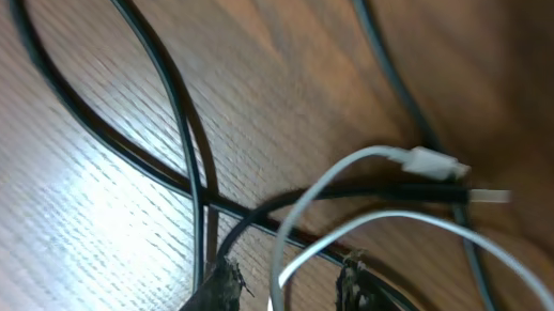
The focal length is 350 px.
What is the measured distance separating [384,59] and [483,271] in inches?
4.04

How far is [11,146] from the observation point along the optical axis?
15.8 cm

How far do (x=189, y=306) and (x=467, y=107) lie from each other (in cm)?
12.9

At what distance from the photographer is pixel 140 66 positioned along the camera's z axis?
0.148m

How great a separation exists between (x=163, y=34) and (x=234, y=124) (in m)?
0.047

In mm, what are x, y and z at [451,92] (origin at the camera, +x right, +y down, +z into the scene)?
(71, -26, 141)

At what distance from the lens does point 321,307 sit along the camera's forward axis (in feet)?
0.518

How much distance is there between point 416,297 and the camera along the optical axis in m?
0.154

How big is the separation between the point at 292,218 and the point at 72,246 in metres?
0.105

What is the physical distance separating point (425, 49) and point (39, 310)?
216mm

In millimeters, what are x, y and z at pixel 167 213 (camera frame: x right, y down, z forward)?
(-50, 26, 157)

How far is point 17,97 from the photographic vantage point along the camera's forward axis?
0.154 m

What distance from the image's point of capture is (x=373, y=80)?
0.142 m

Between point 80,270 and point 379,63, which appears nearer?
point 379,63

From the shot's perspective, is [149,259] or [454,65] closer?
[454,65]

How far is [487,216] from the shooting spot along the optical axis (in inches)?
5.76

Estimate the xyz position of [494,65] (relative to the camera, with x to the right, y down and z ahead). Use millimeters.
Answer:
(87, -36, 138)

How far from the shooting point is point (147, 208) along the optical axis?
15.7 cm

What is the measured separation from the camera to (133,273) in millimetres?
162

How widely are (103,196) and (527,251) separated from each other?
190 millimetres
